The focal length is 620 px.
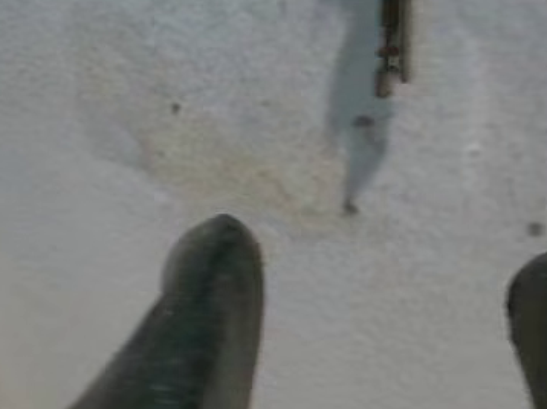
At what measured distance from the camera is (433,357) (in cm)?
17.4

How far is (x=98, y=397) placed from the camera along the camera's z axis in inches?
2.49

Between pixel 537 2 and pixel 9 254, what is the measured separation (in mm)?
253

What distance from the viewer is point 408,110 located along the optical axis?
0.15 meters

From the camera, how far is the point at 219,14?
177 mm

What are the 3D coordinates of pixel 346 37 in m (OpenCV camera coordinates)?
(0.018, -0.041, 0.155)

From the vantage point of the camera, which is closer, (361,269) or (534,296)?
(534,296)

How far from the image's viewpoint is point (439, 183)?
15.4 centimetres

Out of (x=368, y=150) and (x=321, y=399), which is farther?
(x=321, y=399)

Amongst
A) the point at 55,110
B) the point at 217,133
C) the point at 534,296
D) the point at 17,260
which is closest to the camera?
the point at 534,296

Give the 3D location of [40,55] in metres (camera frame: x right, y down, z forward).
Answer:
(-0.079, -0.051, 0.231)

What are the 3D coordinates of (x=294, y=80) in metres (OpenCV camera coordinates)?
(0.006, -0.033, 0.170)

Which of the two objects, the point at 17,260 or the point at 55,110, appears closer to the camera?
the point at 55,110

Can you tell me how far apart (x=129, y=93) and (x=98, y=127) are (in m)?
0.02

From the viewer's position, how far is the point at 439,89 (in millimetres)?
145

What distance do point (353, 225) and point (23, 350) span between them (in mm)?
226

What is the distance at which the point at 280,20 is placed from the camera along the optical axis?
0.17 metres

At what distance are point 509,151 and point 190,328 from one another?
9.7 centimetres

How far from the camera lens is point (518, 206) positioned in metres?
0.14

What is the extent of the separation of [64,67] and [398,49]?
12.7 cm

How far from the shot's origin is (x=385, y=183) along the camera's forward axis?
16.4 centimetres

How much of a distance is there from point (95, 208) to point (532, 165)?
0.17 metres

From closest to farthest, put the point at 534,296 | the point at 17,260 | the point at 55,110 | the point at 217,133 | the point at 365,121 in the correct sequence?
the point at 534,296 < the point at 365,121 < the point at 217,133 < the point at 55,110 < the point at 17,260
